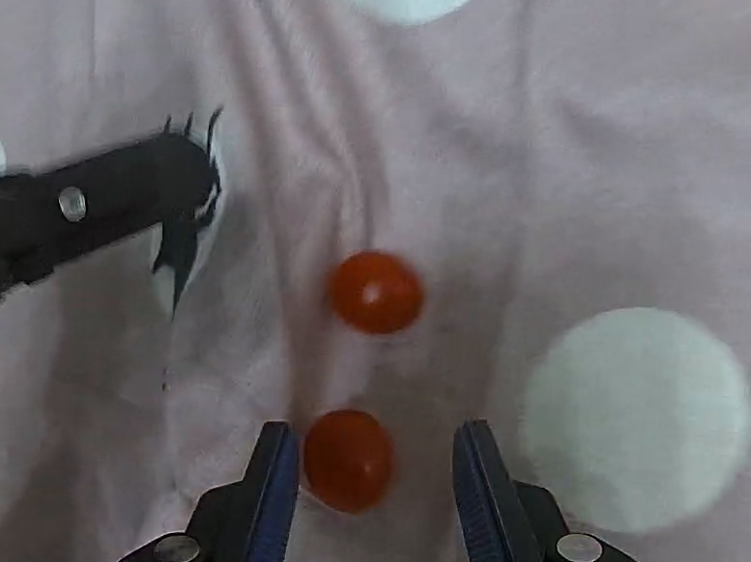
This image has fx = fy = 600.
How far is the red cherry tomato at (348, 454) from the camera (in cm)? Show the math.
Actual span ≈ 2.9 cm
Edges: (348, 409), (348, 512)
Apparent span = 512 − 409 = 103 px
Depth = focal length × actual span ÷ apparent span = 600 × 2.9 ÷ 103 = 16.9 cm
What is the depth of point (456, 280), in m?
0.200
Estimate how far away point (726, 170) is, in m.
0.174
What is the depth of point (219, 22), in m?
0.207
